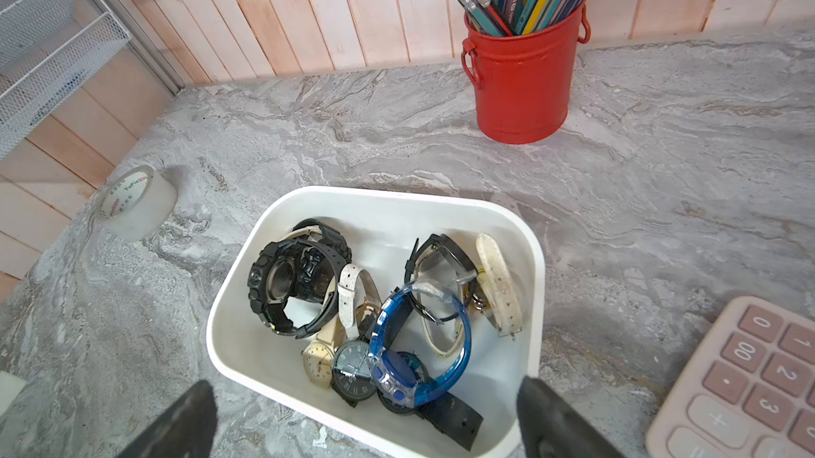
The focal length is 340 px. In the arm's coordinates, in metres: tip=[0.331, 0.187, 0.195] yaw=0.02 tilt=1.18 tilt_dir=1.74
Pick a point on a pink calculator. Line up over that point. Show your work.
Pink calculator: pixel (761, 432)
Spot straight below the gripper: (446, 451)
Offset right in the picture ≈ 0.160 m
Offset up in the picture ≈ 0.010 m
Picture right, in the arm's axes = (cos(yaw), sin(yaw)) = (cos(0.02), sin(0.02)) = (1.000, 0.020)
Picture up, in the arm's axes = (-sin(yaw), cos(yaw)) = (-0.020, 1.000)
Move = offset right · picture right + offset up · picture up = 0.160 · (1.000, 0.020) + 0.010 · (-0.020, 1.000) = (0.160, 0.013) m
Goal = tip + move = (0.331, 0.187) + (0.160, 0.013) = (0.491, 0.200) m
Distance to move = √(0.160² + 0.013²) = 0.161 m
Lined up to begin with (within 0.02 m)? 0.161 ≥ 0.02, so no
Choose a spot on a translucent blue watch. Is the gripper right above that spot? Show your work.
Translucent blue watch: pixel (392, 373)
Spot straight below the gripper: (446, 451)
Offset right in the picture ≈ -0.035 m
Offset up in the picture ≈ 0.044 m
Picture right, in the arm's axes = (cos(yaw), sin(yaw)) = (cos(0.02), sin(0.02)) = (1.000, 0.020)
Picture up, in the arm's axes = (-sin(yaw), cos(yaw)) = (-0.020, 1.000)
Move = offset right · picture right + offset up · picture up = -0.035 · (1.000, 0.020) + 0.044 · (-0.020, 1.000) = (-0.036, 0.043) m
Goal = tip + move = (0.331, 0.187) + (-0.036, 0.043) = (0.295, 0.230) m
Distance to move = √((-0.036)² + 0.043²) = 0.056 m
Lined up (within 0.02 m)? 0.056 ≥ 0.02, so no
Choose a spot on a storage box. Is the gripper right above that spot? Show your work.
Storage box: pixel (382, 220)
Spot straight below the gripper: (446, 451)
Offset right in the picture ≈ -0.043 m
Offset up in the picture ≈ 0.173 m
Picture right, in the arm's axes = (cos(yaw), sin(yaw)) = (cos(0.02), sin(0.02)) = (1.000, 0.020)
Picture up, in the arm's axes = (-sin(yaw), cos(yaw)) = (-0.020, 1.000)
Move = offset right · picture right + offset up · picture up = -0.043 · (1.000, 0.020) + 0.173 · (-0.020, 1.000) = (-0.046, 0.172) m
Goal = tip + move = (0.331, 0.187) + (-0.046, 0.172) = (0.285, 0.359) m
Distance to move = √((-0.046)² + 0.172²) = 0.178 m
Lined up (within 0.02 m)? 0.178 ≥ 0.02, so no
